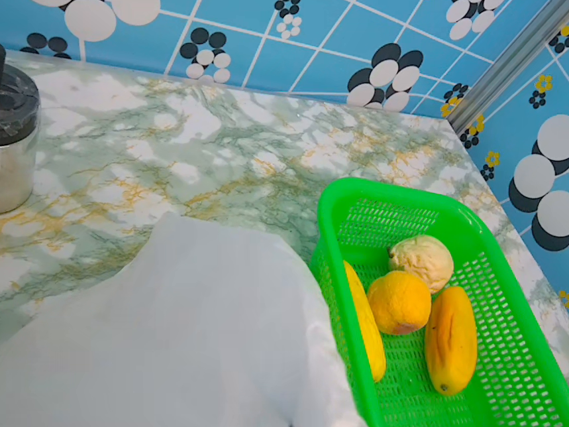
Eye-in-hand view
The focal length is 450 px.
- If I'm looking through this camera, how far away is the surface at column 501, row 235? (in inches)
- 29.5 inches
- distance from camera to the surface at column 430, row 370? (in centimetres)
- 49.8 centimetres
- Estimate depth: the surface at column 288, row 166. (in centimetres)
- 60.6 centimetres
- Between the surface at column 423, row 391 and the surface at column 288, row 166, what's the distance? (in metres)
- 0.308 metres
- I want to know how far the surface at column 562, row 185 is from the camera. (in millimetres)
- 767 millimetres
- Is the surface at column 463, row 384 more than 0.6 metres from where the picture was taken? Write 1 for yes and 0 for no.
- 0
